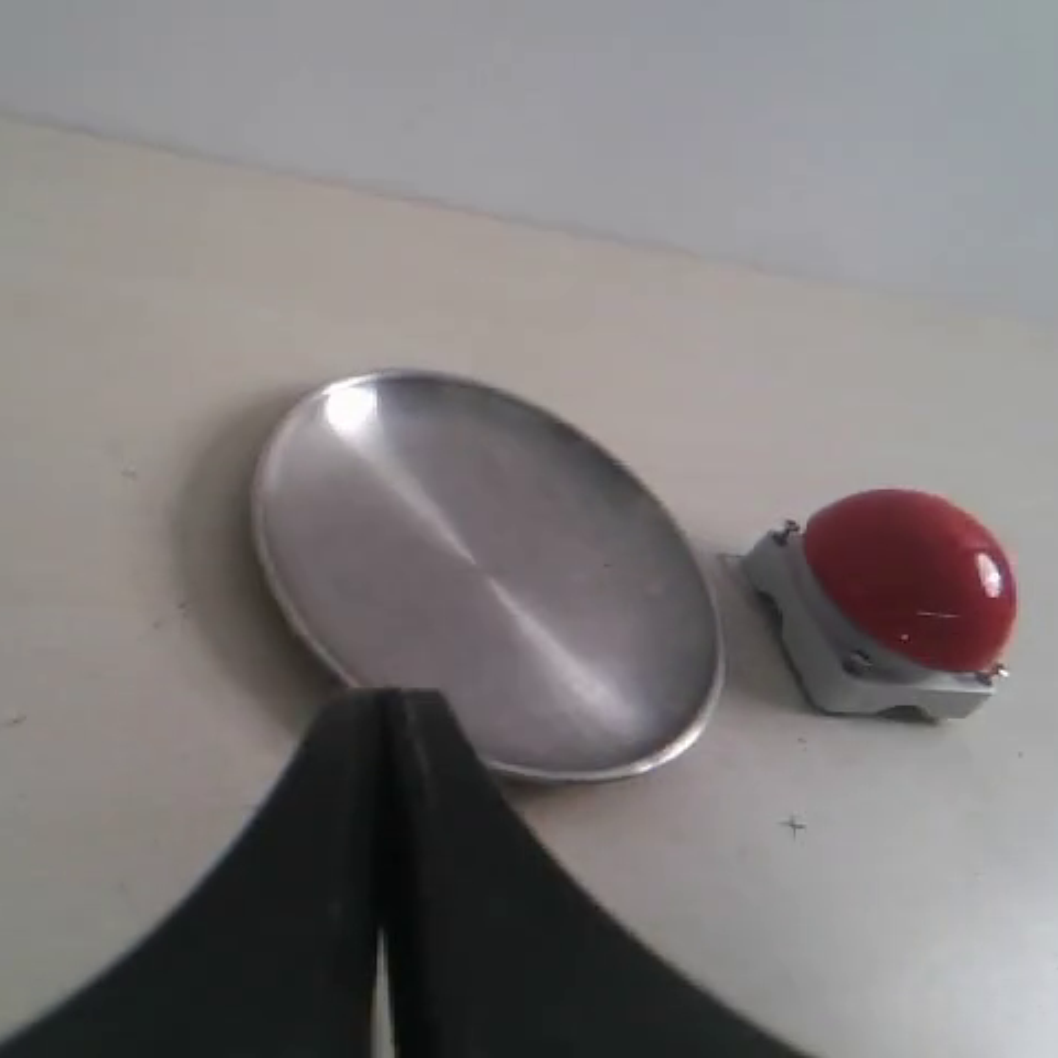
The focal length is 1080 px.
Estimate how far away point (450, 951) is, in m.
0.070
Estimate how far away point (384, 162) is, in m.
0.606
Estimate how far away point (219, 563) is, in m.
0.388
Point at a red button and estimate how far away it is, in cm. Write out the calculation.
Location: (915, 571)
Edges: (878, 641), (947, 503)
Size in the image = sqrt((947 - 878)**2 + (641 - 503)**2) = 154 px
Actual size ~ 6.6 cm
Depth = focal length * actual size / size in the image = 1080 * 6.6 / 154 = 46.3 cm
